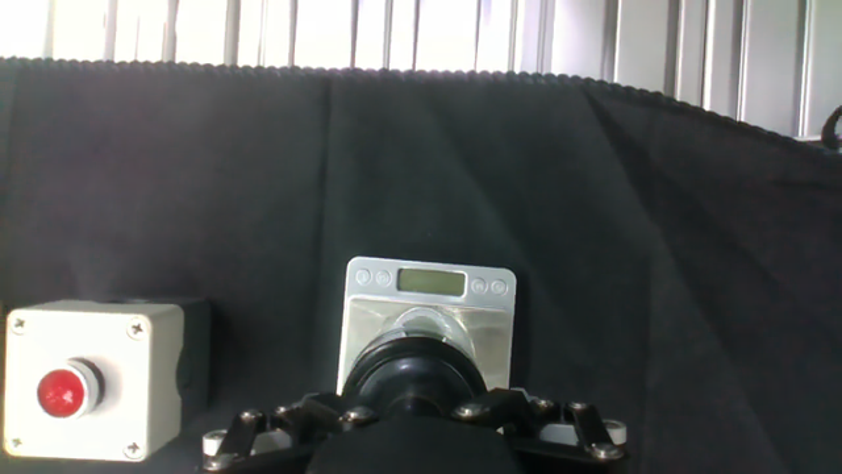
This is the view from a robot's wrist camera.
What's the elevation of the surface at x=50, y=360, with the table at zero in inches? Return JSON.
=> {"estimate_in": 3.3}
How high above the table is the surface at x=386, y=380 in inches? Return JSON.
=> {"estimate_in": 6.7}
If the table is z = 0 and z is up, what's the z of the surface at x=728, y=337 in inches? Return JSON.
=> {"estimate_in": 0.0}
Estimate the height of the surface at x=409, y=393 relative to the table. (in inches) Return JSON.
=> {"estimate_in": 7.1}
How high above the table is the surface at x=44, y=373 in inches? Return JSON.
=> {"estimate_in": 3.5}
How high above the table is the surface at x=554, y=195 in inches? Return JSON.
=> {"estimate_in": 0.0}
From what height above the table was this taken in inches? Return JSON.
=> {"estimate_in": 15.1}
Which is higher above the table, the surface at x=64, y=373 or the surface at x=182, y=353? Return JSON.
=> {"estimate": "surface at x=64, y=373"}
